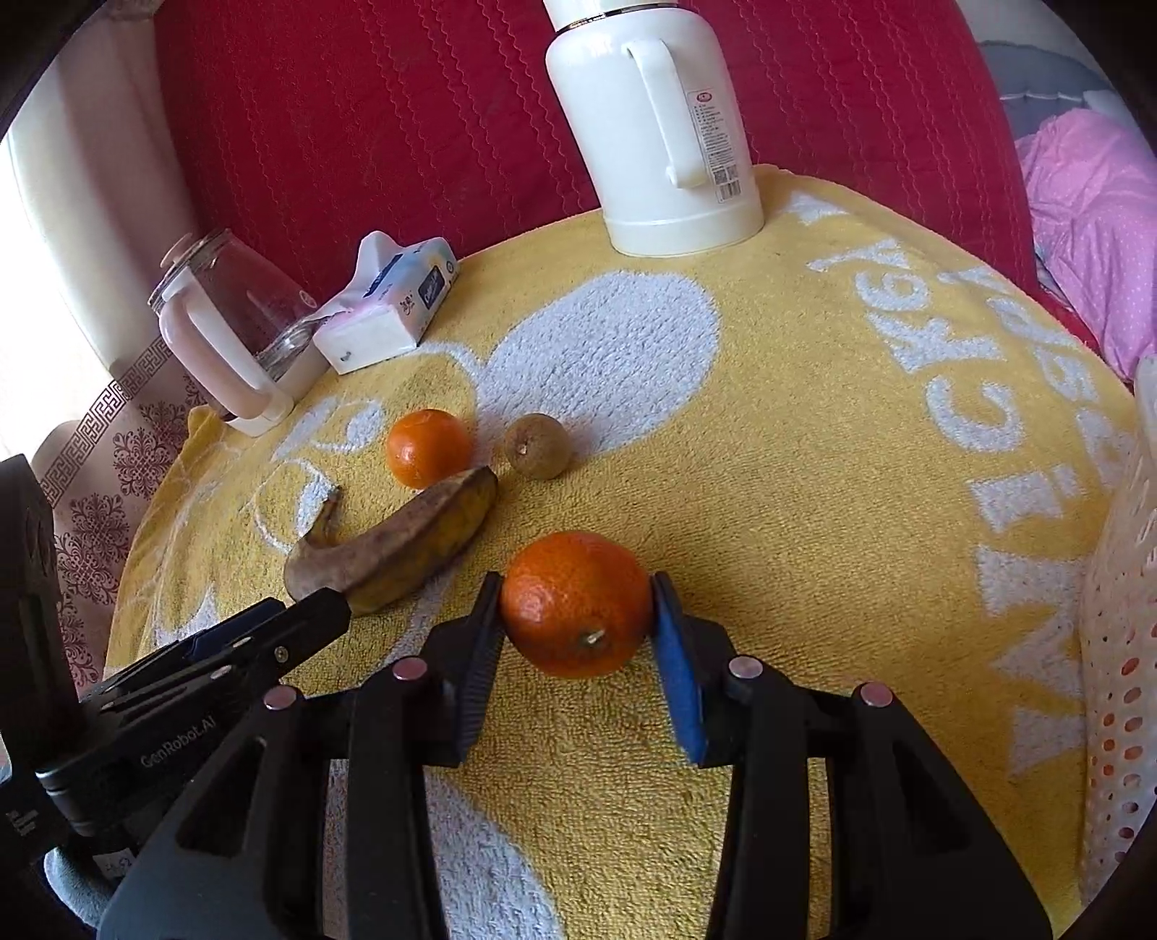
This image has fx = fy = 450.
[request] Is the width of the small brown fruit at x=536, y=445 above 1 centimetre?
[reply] Yes
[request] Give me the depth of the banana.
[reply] It's 15.4 centimetres away.
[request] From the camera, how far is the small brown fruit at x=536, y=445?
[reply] Around 16.8 centimetres.
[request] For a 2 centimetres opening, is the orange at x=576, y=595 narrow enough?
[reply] No
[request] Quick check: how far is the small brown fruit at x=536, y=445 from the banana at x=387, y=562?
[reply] About 7.2 centimetres.
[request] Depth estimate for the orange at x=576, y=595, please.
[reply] Roughly 9.9 centimetres from the viewpoint.
